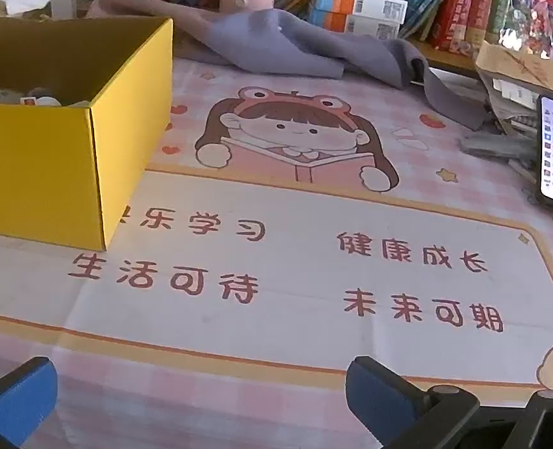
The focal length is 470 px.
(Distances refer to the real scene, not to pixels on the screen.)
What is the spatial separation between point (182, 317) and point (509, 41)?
70.1 centimetres

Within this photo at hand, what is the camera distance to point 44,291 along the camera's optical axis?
0.979ft

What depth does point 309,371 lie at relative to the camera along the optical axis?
288mm

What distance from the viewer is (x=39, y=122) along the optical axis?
26.5cm

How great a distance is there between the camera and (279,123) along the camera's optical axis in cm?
53.3

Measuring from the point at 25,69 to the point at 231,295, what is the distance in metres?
0.35

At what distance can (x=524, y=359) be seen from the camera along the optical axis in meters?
0.32

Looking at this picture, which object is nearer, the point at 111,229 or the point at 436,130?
the point at 111,229

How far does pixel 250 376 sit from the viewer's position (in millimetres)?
279

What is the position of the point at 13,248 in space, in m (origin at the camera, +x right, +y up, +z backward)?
(-0.197, -0.017, -0.322)

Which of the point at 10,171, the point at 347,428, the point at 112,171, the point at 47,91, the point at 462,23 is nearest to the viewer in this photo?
the point at 347,428

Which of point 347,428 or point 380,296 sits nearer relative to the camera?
point 347,428

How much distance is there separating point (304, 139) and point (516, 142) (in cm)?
28.1

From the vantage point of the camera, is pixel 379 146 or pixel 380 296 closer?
pixel 380 296

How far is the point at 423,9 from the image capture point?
0.73 m

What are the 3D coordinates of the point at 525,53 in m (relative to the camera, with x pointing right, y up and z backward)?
(0.395, 0.263, -0.638)

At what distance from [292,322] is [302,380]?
4.6cm

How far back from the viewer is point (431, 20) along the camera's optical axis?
753 mm

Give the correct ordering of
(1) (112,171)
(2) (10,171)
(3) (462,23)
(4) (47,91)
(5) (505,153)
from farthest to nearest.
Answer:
(3) (462,23), (5) (505,153), (4) (47,91), (1) (112,171), (2) (10,171)

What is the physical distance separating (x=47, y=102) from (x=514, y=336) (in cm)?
45.8

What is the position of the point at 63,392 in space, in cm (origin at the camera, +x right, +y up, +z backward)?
(-12.7, -10.3, -25.7)

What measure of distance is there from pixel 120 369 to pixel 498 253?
0.34m

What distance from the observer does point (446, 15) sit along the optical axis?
73.3 centimetres
